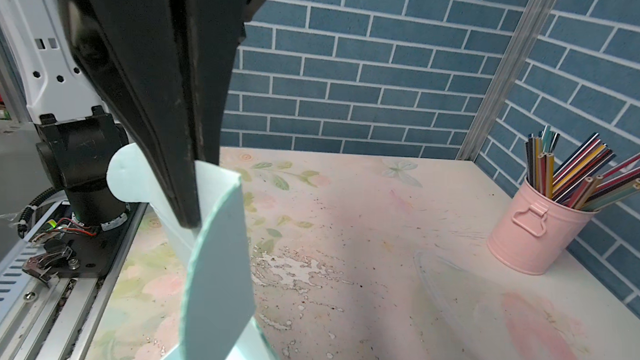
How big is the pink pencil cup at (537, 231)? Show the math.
Real size ≈ 11.3 cm
Edge pixels: (514, 269), (556, 202)
Size in the image = √((556 - 514)² + (269 - 202)²) = 79 px
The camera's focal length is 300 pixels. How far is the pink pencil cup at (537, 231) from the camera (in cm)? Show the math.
Depth = focal length · real size / size in the image = 300 · 11.3 / 79 = 42.9 cm
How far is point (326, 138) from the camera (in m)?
0.74
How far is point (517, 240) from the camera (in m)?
0.46
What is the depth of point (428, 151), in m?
0.80
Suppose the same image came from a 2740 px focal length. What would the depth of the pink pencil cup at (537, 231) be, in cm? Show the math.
Depth = focal length · real size / size in the image = 2740 · 11.3 / 79 = 391.9 cm
